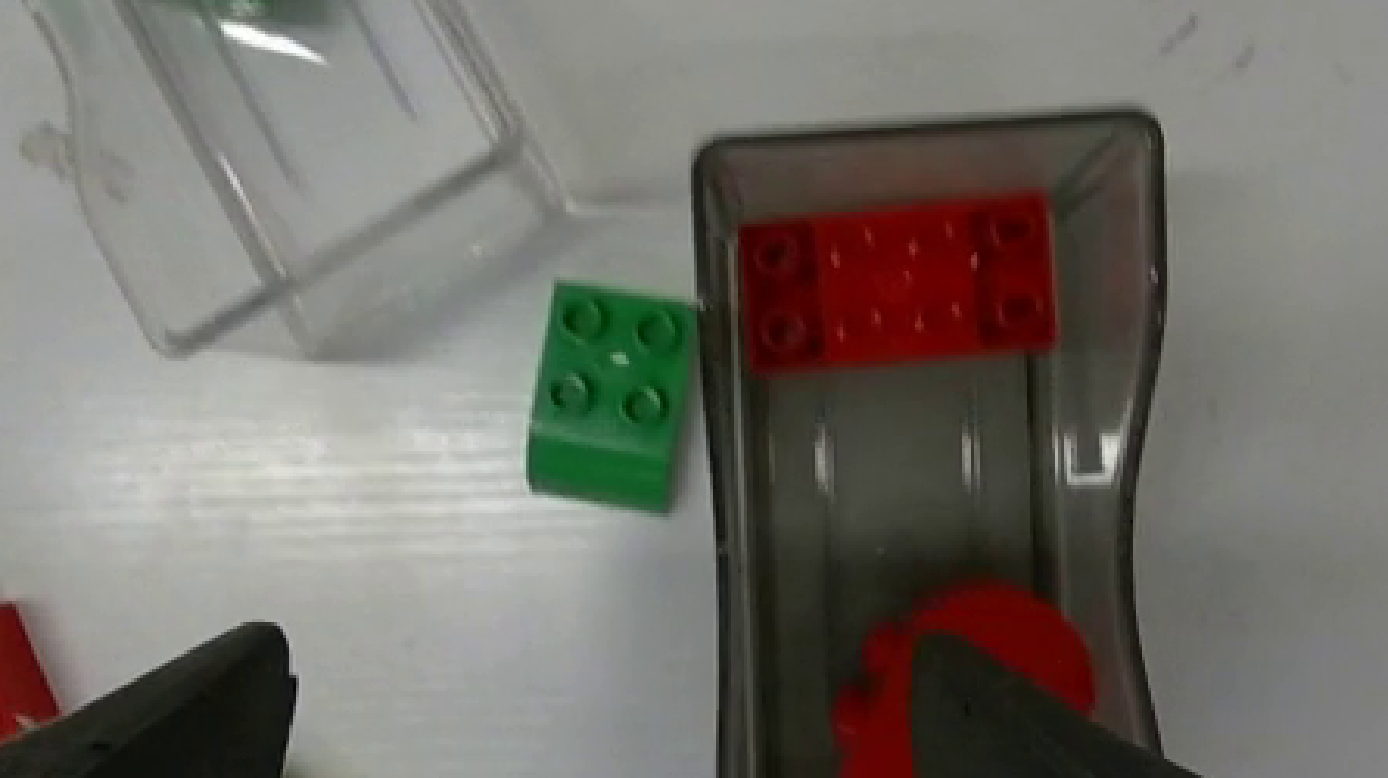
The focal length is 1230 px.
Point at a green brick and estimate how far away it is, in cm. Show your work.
Location: (608, 409)
Edges: (595, 498), (628, 292)
Span in the image = sqrt((628 - 595)^2 + (498 - 292)^2) = 209 px
Actual span: about 4.5 cm
Depth = focal length * actual span / span in the image = 1230 * 4.5 / 209 = 26.5 cm
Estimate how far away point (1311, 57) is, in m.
0.262
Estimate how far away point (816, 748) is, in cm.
27.7
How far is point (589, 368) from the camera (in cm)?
26.3
